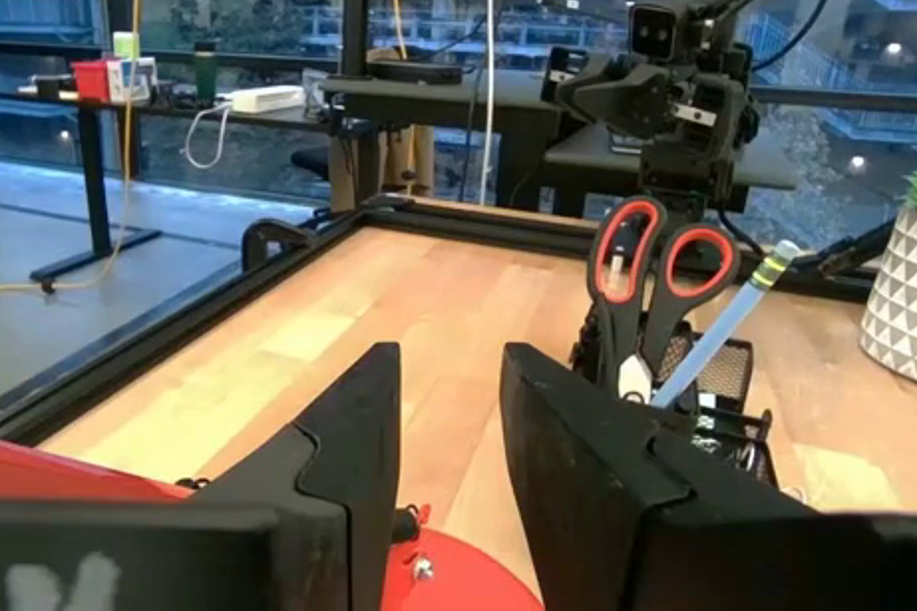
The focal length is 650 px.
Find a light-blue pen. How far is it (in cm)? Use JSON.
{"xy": [782, 253], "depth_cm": 23.2}
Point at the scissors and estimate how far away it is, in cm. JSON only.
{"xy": [633, 351], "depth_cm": 34.3}
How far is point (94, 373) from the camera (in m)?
0.42
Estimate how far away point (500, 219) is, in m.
0.80
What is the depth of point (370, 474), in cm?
6.8
